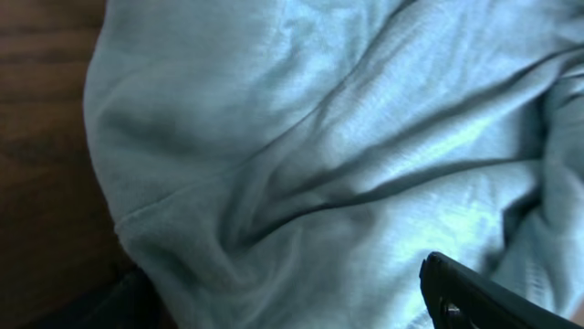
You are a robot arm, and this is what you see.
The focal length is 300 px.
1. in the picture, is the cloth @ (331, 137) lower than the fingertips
No
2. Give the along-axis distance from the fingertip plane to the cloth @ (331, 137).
Around 4.9 cm
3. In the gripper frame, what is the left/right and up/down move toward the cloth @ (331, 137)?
Right: 1.7 cm; up: 2.6 cm
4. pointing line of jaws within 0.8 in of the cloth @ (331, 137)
No
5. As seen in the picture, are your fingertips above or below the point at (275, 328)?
Above
